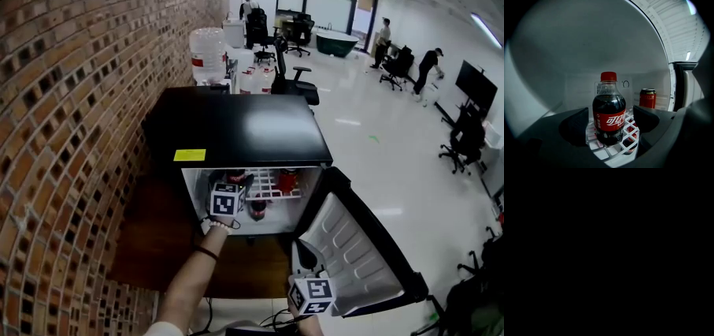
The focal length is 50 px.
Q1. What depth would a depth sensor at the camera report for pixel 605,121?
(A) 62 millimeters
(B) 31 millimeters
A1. (A)

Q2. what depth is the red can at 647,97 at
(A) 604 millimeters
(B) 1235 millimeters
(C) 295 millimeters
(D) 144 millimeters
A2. (D)

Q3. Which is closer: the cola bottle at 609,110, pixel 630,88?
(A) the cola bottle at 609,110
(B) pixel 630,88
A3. (A)

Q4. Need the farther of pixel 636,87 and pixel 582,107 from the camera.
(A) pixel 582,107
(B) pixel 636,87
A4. (B)

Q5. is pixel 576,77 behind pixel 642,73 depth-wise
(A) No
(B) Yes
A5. (A)

